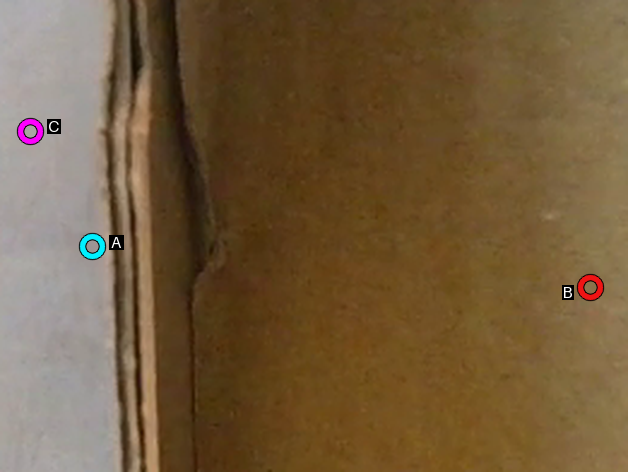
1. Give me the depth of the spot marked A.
10.5 inches.
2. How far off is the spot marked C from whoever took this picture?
Approximately 10.8 inches.
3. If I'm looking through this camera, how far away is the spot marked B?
It's about 2.8 inches away.
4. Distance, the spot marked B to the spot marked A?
About 8.3 inches apart.
